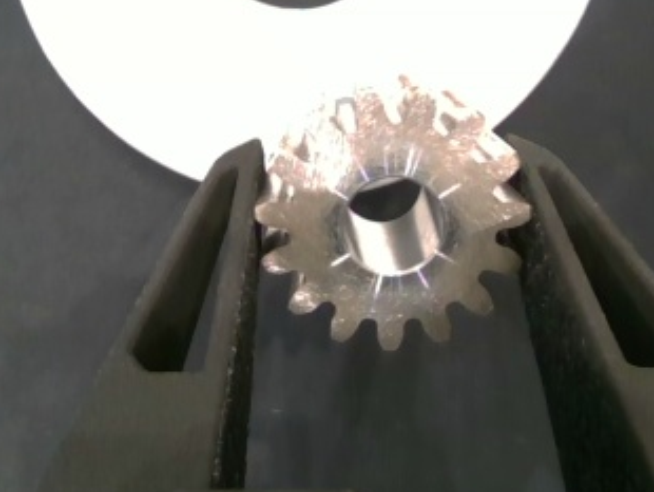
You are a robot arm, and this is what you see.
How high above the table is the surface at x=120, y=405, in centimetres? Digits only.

10.3

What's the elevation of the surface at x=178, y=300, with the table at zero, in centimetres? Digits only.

8.6

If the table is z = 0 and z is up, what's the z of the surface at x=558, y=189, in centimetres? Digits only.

6.4

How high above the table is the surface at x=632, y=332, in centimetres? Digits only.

8.2

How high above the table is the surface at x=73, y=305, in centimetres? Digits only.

0.0

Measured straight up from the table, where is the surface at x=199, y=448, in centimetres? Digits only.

10.7

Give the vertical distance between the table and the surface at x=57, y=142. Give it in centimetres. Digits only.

0.0

